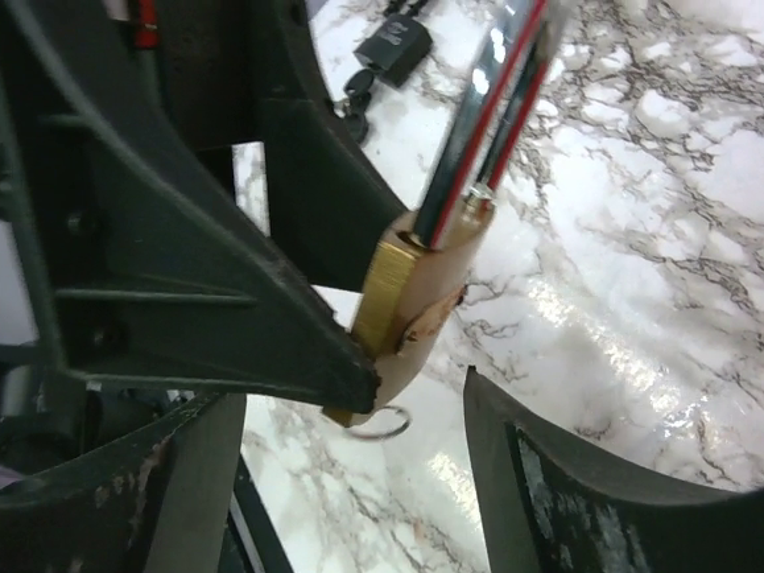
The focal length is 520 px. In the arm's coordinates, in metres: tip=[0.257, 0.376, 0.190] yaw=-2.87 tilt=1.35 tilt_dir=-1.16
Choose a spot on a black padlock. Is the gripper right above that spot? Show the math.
Black padlock: at (399, 45)
Spot straight below the gripper: (353, 388)
Error right in the picture ≈ -0.050 m, after correcting for the viewing angle (in raw pixels, the point is right of the landing spot)
Error up in the picture ≈ 0.334 m
Picture right, in the arm's axes = (cos(yaw), sin(yaw)) = (cos(-2.87), sin(-2.87)) = (-0.963, -0.268)
Picture up, in the arm's axes = (-sin(yaw), cos(yaw)) = (0.268, -0.963)
Move = error right × picture right + error up × picture up = -0.050 × (-0.963, -0.268) + 0.334 × (0.268, -0.963) = (0.138, -0.308) m
Target = tip + move = (0.257, 0.376) + (0.138, -0.308) = (0.395, 0.068) m
Distance to move = √(0.138² + (-0.308)²) = 0.338 m
Lined up (within 0.02 m)? 0.338 ≥ 0.02, so no
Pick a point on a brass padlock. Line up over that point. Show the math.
Brass padlock: at (416, 277)
Spot straight below the gripper: (353, 388)
Error right in the picture ≈ 0.038 m
Error up in the picture ≈ 0.009 m
Picture right, in the arm's axes = (cos(yaw), sin(yaw)) = (cos(-2.87), sin(-2.87)) = (-0.963, -0.268)
Picture up, in the arm's axes = (-sin(yaw), cos(yaw)) = (0.268, -0.963)
Move = error right × picture right + error up × picture up = 0.038 × (-0.963, -0.268) + 0.009 × (0.268, -0.963) = (-0.034, -0.019) m
Target = tip + move = (0.257, 0.376) + (-0.034, -0.019) = (0.223, 0.357) m
Distance to move = √((-0.034)² + (-0.019)²) = 0.039 m
Lined up before the move (within 0.02 m)? 0.039 ≥ 0.02, so no
